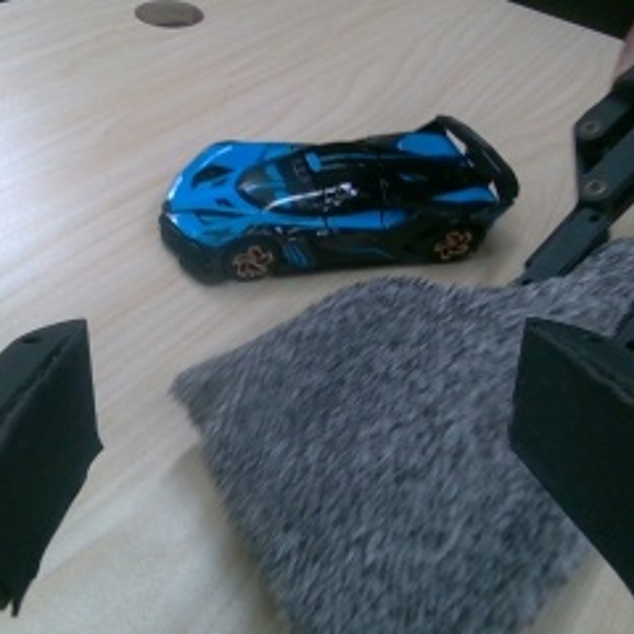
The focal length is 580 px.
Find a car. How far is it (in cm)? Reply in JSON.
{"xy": [387, 199], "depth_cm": 23.7}
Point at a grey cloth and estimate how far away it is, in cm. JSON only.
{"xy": [408, 532], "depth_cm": 13.7}
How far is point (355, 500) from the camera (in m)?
0.14
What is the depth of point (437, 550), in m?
0.13
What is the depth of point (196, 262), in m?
0.23
